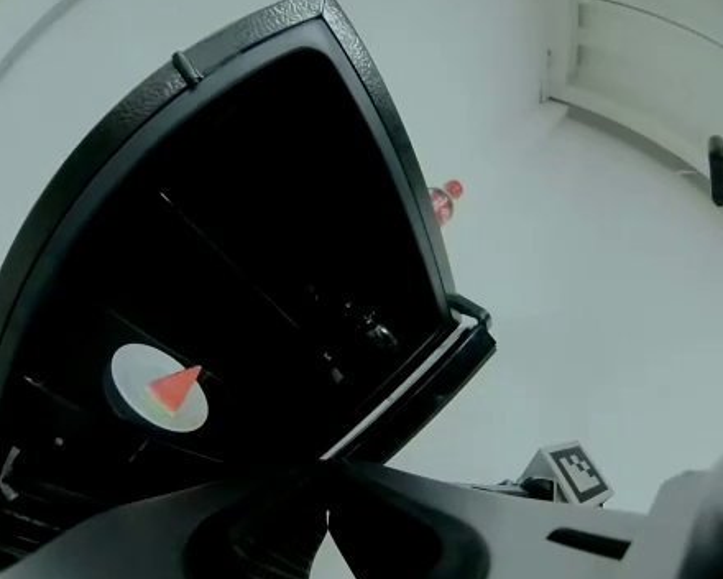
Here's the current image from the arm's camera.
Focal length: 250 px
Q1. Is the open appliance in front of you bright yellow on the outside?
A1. No, the open appliance is black on the outside.

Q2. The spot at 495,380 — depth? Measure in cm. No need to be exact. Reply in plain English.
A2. The camera is separated from the spot at 495,380 by 57 centimetres.

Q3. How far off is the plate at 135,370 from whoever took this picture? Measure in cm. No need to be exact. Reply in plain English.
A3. In camera coordinates, the plate at 135,370 has a depth of 22 centimetres.

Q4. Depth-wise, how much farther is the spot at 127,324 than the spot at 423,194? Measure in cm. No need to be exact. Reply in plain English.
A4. Behind the spot at 423,194, at a greater camera distance, sits the spot at 127,324, by 9 centimetres.

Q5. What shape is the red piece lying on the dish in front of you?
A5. Triangular, like a wedge

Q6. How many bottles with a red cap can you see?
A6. Just one

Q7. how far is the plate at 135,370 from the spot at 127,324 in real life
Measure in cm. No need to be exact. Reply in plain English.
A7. The distance separating the spot at 127,324 and the plate at 135,370 is roughly 16 centimetres.

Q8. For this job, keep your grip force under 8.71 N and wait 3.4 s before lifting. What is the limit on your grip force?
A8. 8.71 N

